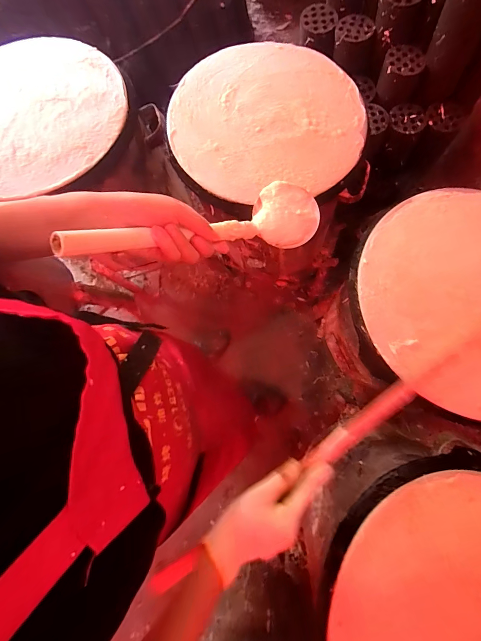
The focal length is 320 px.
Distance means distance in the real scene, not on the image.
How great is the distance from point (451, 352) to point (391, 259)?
6.53 inches

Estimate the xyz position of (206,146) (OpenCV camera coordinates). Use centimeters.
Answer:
(-6.1, -32.6, 54.1)

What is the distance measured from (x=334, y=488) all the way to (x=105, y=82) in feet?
2.941

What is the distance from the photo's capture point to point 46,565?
0.693 feet

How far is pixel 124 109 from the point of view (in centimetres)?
59.2

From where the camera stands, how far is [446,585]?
0.432 m

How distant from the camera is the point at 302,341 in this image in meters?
1.281

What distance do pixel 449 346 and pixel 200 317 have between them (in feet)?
3.346

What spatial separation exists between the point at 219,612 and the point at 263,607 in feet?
0.323

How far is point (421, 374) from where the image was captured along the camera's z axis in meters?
0.456

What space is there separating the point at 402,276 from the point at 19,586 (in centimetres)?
50.6

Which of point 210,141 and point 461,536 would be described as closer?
point 461,536

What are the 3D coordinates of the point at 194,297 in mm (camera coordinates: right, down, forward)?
(-177, -125, 1374)

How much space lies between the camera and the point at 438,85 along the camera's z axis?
63.4 cm

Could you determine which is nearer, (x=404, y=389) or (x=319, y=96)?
(x=404, y=389)

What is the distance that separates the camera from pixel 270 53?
0.554 metres

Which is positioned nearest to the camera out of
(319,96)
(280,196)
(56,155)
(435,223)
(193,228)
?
(193,228)

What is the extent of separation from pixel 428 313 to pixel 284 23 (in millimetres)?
1768

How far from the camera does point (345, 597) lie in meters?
0.451

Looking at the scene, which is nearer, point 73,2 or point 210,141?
point 210,141

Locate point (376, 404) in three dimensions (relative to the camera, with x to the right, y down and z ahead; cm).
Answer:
(19.8, 11.0, 45.5)

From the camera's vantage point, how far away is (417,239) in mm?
480

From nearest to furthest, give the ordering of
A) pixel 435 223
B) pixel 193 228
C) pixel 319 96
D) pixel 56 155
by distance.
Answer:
1. pixel 193 228
2. pixel 435 223
3. pixel 319 96
4. pixel 56 155
